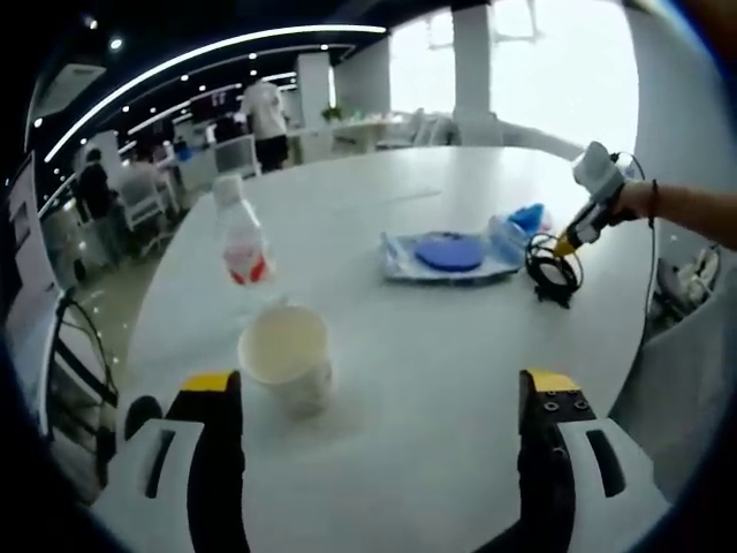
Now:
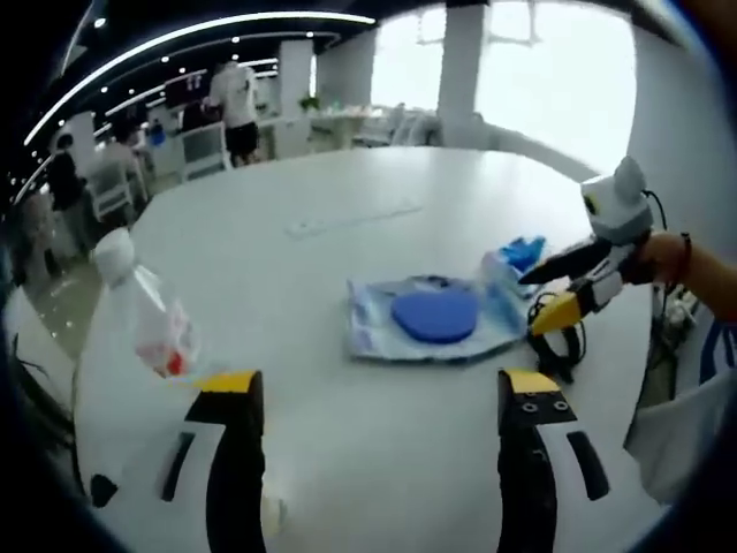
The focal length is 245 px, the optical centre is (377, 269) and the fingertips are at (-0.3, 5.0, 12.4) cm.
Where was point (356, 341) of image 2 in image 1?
[390, 267]
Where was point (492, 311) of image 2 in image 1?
[495, 252]
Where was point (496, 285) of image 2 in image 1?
[500, 236]
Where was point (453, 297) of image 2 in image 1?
[463, 244]
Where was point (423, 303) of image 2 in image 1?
[439, 247]
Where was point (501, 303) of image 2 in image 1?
[503, 247]
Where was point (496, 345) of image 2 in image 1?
[498, 271]
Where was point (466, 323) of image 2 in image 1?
[474, 259]
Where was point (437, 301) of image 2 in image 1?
[450, 246]
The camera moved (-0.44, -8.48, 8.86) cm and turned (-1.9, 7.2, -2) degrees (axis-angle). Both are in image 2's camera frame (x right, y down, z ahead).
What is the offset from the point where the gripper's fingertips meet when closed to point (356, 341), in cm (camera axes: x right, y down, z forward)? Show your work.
Match in image 1: (390, 267)
Lens distortion: small
Corrected for the turn = (390, 267) rotated by (1.9, -7.2, 2) degrees = (359, 259)
Shift in y = 259 − 341 = -82 px
Pixels from centre = 259 − 269 = -10 px
Depth = (focal length × move down − pixels from centre × move ahead) / shift = (245 × (-8.48) − (-10) × 8.86) / (-82) = (-2077.6 − (-88.6)) / (-82) = -1989 / (-82) = 24.3 cm
Right of the camera ≈ -2.1 cm
Down from the camera ≈ 7.3 cm
From the fingertips = (right, down, depth) − fingertips = (-2.1, 7.3, 24.3) − (-0.3, 5.0, 12.4) = (-1.8, 2.3, 11.9) cm
Between the fingers? no
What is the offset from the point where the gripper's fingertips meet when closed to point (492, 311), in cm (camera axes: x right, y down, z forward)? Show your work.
Match in image 1: (495, 252)
Lens distortion: too large to triangulate
Estimated depth ≈ 28.2 cm
Right of the camera ≈ 14.5 cm
Down from the camera ≈ 5.3 cm
From the fingertips = (right, down, depth) − fingertips = (14.5, 5.3, 28.2) − (-0.3, 5.0, 12.4) = (14.8, 0.3, 15.8) cm
Between the fingers? no
